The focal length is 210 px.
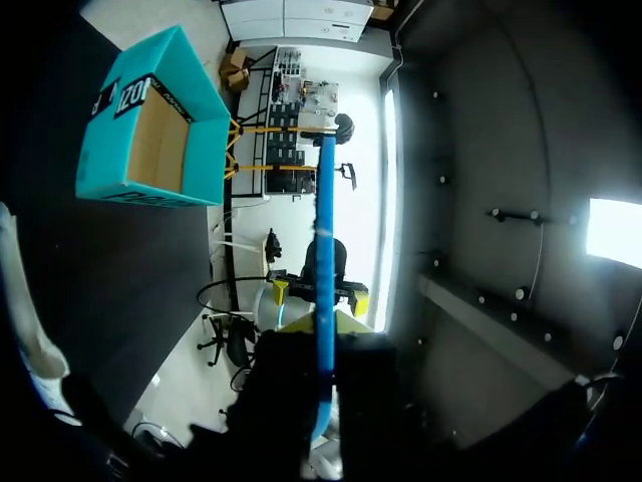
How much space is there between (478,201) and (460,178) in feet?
1.604

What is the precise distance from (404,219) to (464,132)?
5.436 feet

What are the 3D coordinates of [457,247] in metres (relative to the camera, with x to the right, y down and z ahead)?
(1.968, 0.174, 2.705)

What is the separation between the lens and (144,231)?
363 mm

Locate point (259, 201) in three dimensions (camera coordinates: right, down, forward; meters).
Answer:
(-0.977, -0.507, 2.978)

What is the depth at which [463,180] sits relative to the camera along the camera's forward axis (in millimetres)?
2462

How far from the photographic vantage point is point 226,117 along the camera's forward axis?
0.523 metres

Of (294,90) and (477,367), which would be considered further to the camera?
(294,90)

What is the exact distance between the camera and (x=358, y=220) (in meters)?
3.172

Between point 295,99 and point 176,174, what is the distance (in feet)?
9.289

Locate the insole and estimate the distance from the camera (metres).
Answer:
[326,252], 0.079 metres

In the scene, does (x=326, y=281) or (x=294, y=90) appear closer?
(x=326, y=281)

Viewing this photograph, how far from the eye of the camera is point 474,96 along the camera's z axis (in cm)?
183.9

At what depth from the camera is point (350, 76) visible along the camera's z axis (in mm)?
2831

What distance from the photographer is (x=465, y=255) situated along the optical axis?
253.0cm

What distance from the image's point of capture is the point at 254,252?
10.232ft

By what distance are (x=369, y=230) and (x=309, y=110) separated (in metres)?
2.076

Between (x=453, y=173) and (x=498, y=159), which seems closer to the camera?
(x=498, y=159)
